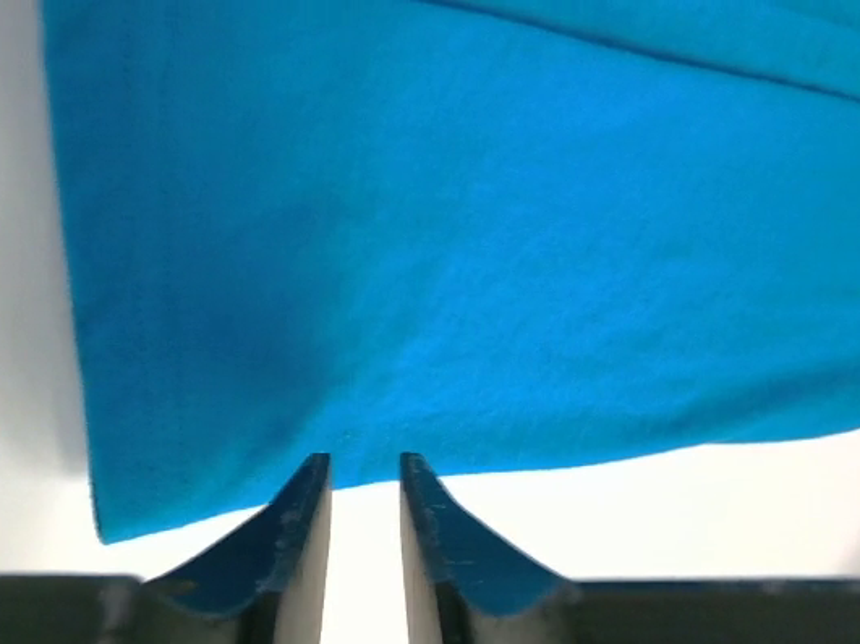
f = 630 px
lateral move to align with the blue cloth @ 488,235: Right by 3.1 centimeters
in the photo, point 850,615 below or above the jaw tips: Below
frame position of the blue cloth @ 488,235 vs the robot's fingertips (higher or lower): Higher
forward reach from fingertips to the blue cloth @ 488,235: 3.9 centimeters
